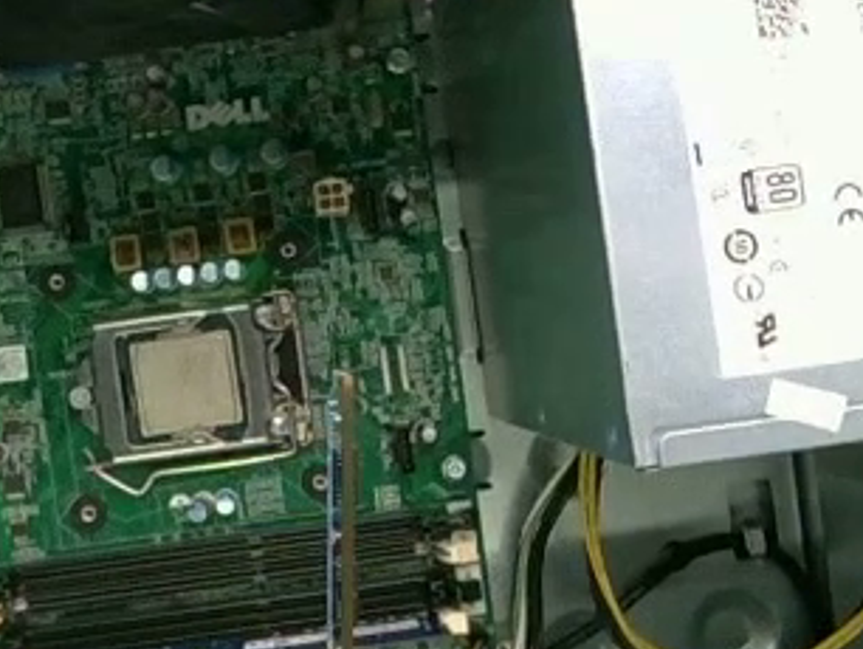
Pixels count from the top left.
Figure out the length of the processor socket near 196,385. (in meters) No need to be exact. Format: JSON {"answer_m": 0.07}
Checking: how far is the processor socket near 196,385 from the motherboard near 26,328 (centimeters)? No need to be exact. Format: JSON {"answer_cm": 6}
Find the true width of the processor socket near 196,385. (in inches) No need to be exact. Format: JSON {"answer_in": 2}
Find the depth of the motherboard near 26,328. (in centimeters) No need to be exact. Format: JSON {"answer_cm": 36}
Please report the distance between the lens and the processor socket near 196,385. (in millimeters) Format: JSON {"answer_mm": 354}
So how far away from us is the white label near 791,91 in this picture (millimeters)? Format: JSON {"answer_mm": 218}
